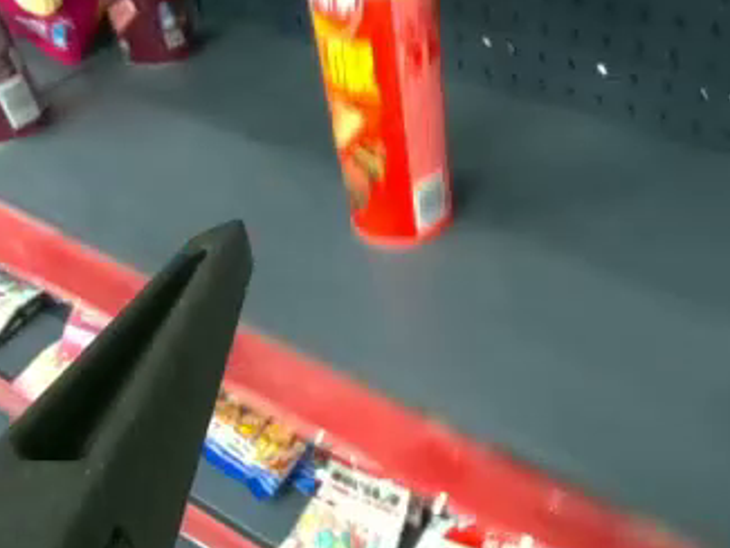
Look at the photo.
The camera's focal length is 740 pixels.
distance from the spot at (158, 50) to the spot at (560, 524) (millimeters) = 534
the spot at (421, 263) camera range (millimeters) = 451
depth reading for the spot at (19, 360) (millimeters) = 1042
